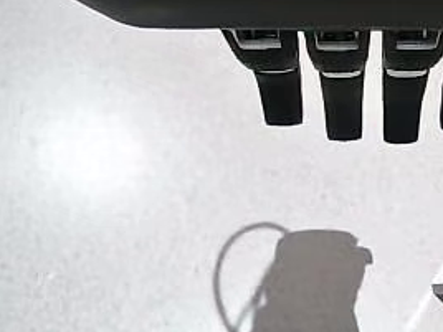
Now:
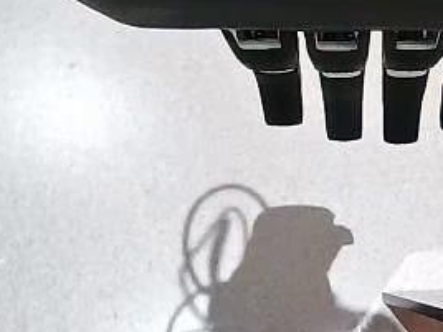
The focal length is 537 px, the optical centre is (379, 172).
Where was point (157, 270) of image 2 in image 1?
[204, 273]
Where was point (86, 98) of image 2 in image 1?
[123, 112]
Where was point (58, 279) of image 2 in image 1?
[107, 291]
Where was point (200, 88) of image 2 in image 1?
[233, 95]
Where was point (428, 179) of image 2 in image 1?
out of view
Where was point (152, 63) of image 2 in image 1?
[185, 74]
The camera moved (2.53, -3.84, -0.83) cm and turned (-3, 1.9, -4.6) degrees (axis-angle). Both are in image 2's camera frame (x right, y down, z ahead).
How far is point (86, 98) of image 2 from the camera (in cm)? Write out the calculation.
Same point in image 1: (123, 112)
Lens distortion: small
With the camera's turn undone = (123, 112) rotated by (3, -1.9, 4.6) degrees = (106, 60)
Shift in y = 60 - 98 = -38 px
Pixels from centre = 60 - 172 = -112 px
Depth = (focal length * move down - pixels from centre * move ahead) / shift = (537 * (-3.84) - (-112) * (-0.83)) / (-38) = (-2062.08 - 92.96) / (-38) = -2155.04 / (-38) = 56.7 cm
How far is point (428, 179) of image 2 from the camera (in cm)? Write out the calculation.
Same point in image 1: out of view, so can't triangulate
Estimated depth ≈ 63.3 cm
